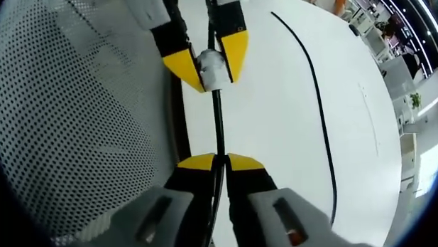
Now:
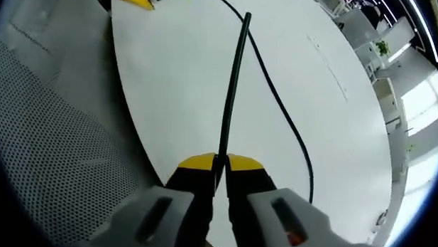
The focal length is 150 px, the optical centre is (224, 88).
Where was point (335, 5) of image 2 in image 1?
[380, 49]
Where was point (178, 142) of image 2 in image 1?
hidden
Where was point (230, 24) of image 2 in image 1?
[297, 59]
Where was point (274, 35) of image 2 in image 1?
[332, 79]
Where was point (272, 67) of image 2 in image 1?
[327, 111]
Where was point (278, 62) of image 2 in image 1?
[332, 107]
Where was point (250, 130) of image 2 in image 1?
[298, 171]
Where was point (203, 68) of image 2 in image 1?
[269, 100]
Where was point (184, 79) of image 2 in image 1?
[251, 107]
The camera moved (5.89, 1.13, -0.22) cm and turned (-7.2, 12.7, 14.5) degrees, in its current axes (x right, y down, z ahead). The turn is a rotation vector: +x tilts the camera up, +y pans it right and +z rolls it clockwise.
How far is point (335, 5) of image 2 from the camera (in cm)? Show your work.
Same point in image 1: (380, 49)
Lens distortion: too large to triangulate
Depth by eye ≈ 156.1 cm
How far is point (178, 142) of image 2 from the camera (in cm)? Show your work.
Same point in image 1: hidden, so can't triangulate
Depth by eye ≈ 19.9 cm
